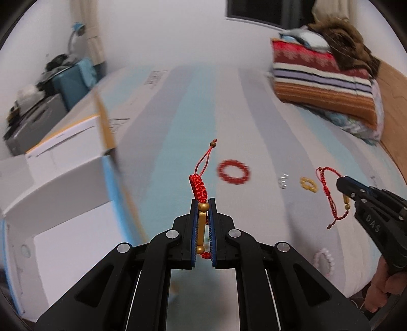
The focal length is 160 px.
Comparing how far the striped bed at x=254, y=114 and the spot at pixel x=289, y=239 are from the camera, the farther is the striped bed at x=254, y=114.
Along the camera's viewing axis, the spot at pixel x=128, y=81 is 0.82 meters out.
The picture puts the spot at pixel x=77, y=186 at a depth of 0.22 meters.
